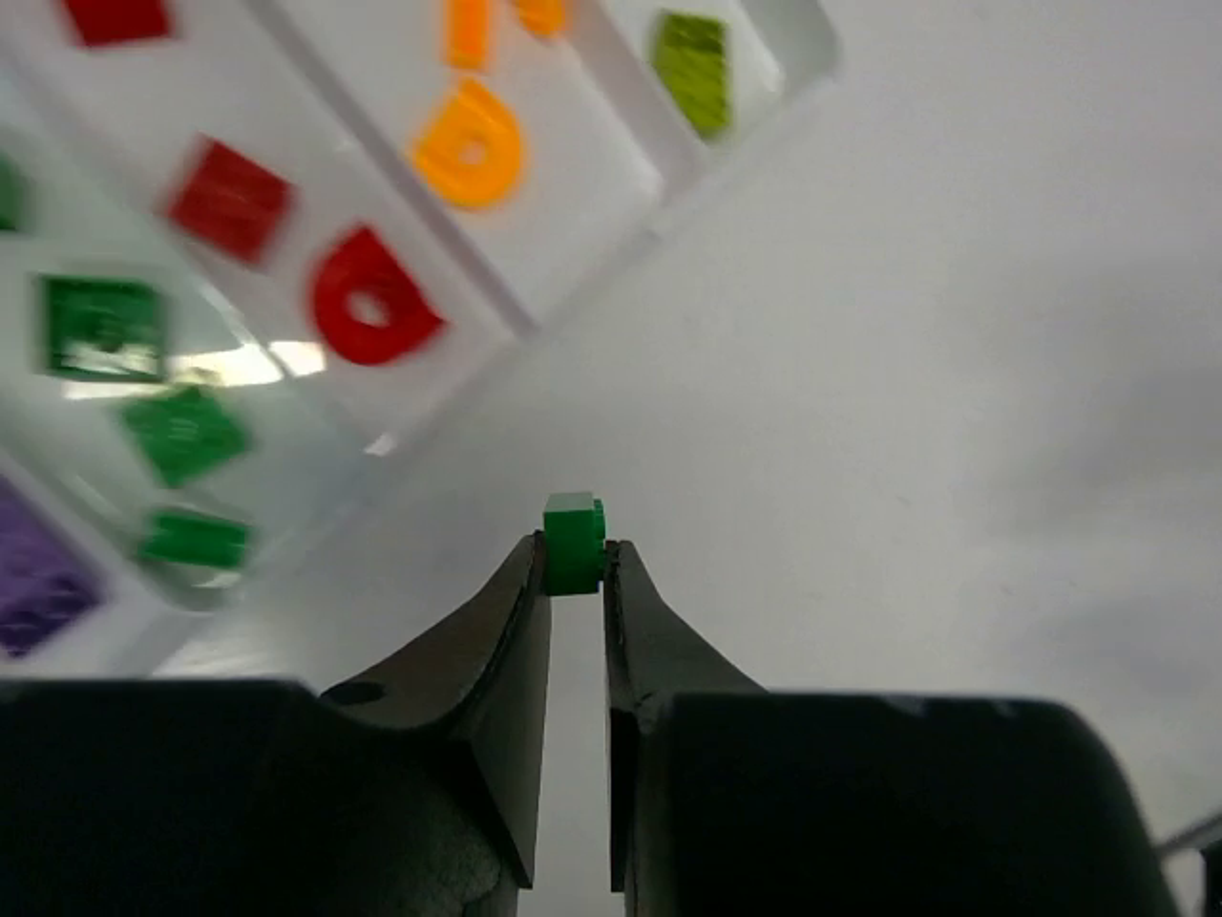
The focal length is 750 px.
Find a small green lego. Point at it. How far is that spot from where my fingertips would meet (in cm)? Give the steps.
Where the fingertips would meet: pixel (578, 552), depth ≈ 14.9 cm
Small green lego: pixel (575, 522), depth ≈ 13.8 cm
Ahead = object depth - fingertip depth = 13.8 - 14.9 = -1.1 cm
Right of the fingertips ≈ 0.0 cm
Down from the fingertips ≈ -0.7 cm
Total distance = sqrt(ahead^2 + right^2 + down^2) = sqrt((-1.1)^2 + 0.0^2 + (-0.7)^2) = 1.3 cm
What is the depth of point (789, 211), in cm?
37.2
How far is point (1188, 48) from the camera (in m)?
0.490
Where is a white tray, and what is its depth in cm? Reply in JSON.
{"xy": [289, 115], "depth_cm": 27.8}
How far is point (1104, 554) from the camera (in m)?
0.485
